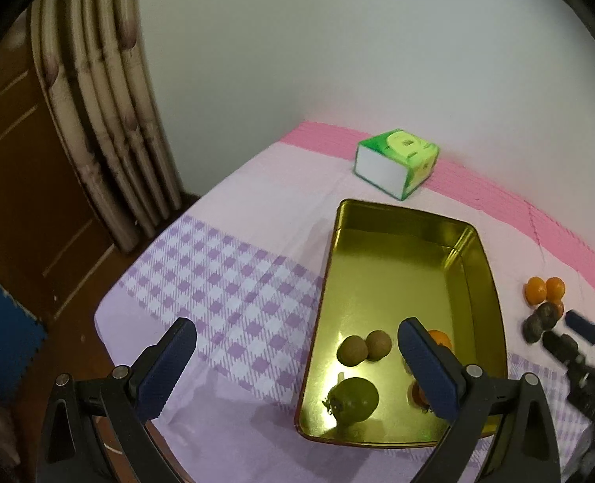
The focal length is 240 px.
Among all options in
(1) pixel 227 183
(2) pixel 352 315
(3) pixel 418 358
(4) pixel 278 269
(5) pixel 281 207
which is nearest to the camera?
(3) pixel 418 358

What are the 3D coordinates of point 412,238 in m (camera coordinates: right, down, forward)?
(0.144, -0.005, 0.280)

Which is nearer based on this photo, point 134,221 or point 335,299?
point 335,299

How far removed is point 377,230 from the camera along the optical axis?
0.28 m

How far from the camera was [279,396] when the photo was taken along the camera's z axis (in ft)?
0.56

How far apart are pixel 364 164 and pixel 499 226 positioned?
26.1 centimetres

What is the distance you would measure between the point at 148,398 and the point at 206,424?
0.14 metres

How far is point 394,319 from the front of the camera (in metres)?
0.21

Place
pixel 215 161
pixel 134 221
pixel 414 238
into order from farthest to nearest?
pixel 134 221
pixel 215 161
pixel 414 238

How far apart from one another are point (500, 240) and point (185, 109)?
95.2 cm

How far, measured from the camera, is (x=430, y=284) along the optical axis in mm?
239

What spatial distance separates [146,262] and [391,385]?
0.30 metres

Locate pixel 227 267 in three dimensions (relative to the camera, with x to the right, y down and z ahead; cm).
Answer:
(-7.7, 2.8, 26.0)

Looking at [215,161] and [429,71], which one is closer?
[429,71]

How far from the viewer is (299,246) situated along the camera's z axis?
0.910 ft

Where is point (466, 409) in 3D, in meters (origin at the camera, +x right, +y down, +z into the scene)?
(0.048, 0.047, 0.043)

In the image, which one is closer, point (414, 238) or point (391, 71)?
point (414, 238)

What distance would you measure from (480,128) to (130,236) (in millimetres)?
1238

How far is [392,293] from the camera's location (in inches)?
9.17

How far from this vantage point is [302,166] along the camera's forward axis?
0.40m

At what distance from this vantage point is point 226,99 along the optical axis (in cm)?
60.8

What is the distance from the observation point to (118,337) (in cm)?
19.7

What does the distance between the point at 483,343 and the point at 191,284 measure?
1.033 ft
